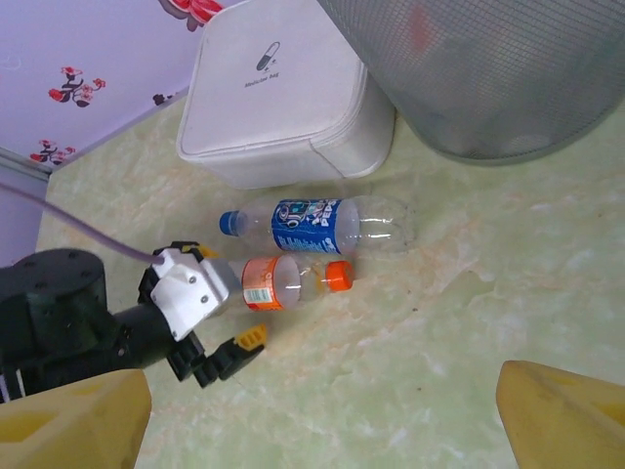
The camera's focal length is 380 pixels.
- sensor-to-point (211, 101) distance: 466 millimeters.
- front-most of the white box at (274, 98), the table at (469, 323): The table.
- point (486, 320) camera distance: 331 millimeters.
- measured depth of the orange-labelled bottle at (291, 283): 390 millimeters.
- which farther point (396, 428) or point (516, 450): Point (396, 428).
